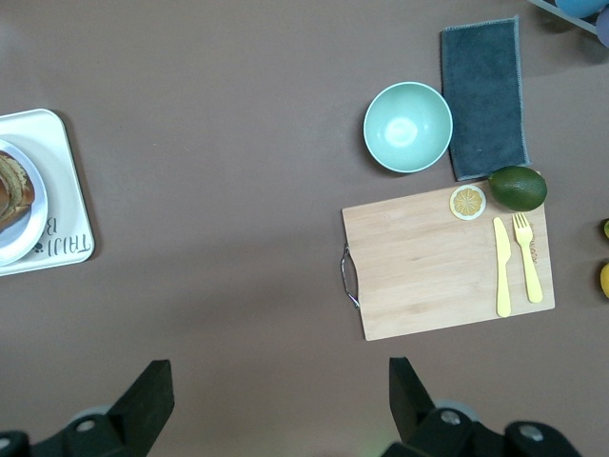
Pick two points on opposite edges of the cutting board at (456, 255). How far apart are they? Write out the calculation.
Physical span ~ 32.5 cm
Edge pixels: (356, 271), (548, 241)
Span in pixels = sqrt((548 - 356)**2 + (271 - 241)**2) = 194 px
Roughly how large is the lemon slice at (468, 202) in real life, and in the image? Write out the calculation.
Physical span ~ 5.8 cm
Edge pixels: (450, 202), (485, 202)
Span in pixels = 485 - 450 = 35 px
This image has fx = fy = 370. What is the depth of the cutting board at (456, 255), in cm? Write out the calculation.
Depth = focal length * physical span / span in pixels = 370 * 32.5 / 194 = 62.0 cm
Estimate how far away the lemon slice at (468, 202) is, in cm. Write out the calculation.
Depth = focal length * physical span / span in pixels = 370 * 5.8 / 35 = 61.3 cm
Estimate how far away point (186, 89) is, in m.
0.60
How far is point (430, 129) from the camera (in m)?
0.58
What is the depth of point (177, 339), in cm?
66.4
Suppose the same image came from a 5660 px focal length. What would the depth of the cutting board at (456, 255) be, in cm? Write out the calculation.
Depth = focal length * physical span / span in pixels = 5660 * 32.5 / 194 = 948.2 cm
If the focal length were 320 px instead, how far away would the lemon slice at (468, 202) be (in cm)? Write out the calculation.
Depth = focal length * physical span / span in pixels = 320 * 5.8 / 35 = 53.0 cm
